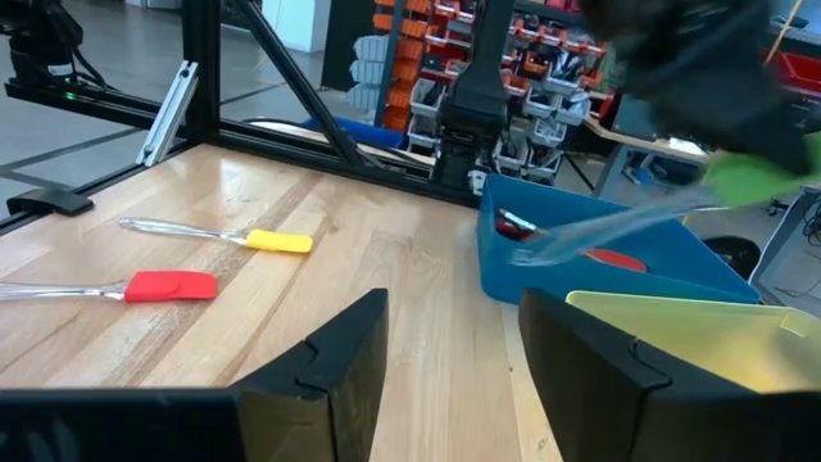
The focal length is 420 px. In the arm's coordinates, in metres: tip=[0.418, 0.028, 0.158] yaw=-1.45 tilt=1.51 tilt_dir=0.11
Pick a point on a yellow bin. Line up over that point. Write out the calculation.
Yellow bin: at (751, 342)
Where the gripper would land: below the image
Offset right in the image ≈ 0.318 m
Offset up in the image ≈ 0.202 m
Image right, in the arm's axes = (cos(yaw), sin(yaw)) = (cos(-1.45), sin(-1.45)) = (0.121, -0.993)
Image up, in the arm's axes = (-sin(yaw), cos(yaw)) = (0.993, 0.121)
Move = offset right × image right + offset up × image up = 0.318 × (0.121, -0.993) + 0.202 × (0.993, 0.121) = (0.239, -0.291) m
Goal = tip + move = (0.418, 0.028) + (0.239, -0.291) = (0.657, -0.263) m
Distance to move = √(0.239² + (-0.291)²) = 0.377 m
Already lined up (within 0.02 m)? 0.377 ≥ 0.02, so no
